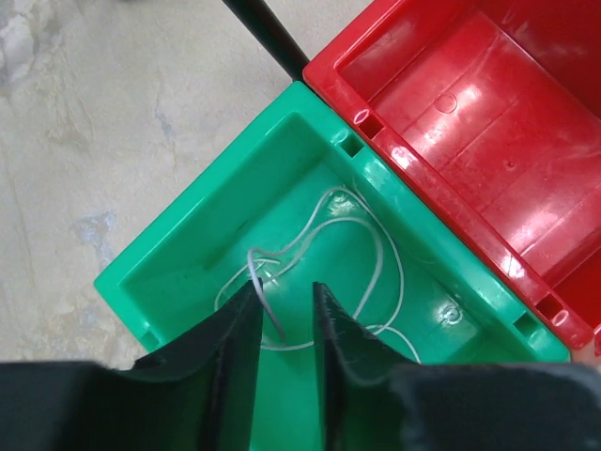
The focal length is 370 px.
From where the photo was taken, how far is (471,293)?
0.13 metres

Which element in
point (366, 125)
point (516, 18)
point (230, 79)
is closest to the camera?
point (366, 125)

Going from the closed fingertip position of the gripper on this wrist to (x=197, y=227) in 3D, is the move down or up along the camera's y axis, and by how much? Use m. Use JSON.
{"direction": "up", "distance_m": 0.025}

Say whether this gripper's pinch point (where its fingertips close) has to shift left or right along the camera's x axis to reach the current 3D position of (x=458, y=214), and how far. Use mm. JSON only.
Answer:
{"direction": "right", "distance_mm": 62}

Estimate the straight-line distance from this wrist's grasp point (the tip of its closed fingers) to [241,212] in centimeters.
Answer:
5.6

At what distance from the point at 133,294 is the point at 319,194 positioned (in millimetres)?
112

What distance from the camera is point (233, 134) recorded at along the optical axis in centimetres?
22.6

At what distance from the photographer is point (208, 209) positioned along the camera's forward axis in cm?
15.3

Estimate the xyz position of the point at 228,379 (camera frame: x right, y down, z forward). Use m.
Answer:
(-0.017, 0.032, 0.078)

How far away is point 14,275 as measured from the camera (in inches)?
9.70

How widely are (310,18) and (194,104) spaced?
0.09m

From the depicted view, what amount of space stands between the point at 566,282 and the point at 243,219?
0.17m

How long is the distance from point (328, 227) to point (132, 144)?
13.8 centimetres

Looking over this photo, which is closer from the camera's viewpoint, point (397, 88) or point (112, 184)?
point (397, 88)

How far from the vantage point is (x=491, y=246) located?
0.418 ft

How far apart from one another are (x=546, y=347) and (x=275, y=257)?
5.47 inches

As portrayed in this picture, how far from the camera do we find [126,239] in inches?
9.25

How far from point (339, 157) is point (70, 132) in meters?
0.20

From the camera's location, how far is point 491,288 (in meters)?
0.13

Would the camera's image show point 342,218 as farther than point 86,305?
No

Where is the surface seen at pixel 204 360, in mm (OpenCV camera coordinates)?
(-21, 27, 74)

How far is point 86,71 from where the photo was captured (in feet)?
0.79

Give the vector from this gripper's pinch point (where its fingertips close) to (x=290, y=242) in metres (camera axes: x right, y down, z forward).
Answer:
(-0.001, -0.016, 0.068)

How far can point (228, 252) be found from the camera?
219mm

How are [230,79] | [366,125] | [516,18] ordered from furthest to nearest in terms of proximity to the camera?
[230,79] > [516,18] > [366,125]

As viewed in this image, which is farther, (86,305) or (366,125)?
(86,305)

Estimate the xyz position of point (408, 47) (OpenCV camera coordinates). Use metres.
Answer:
(0.049, -0.088, 0.177)
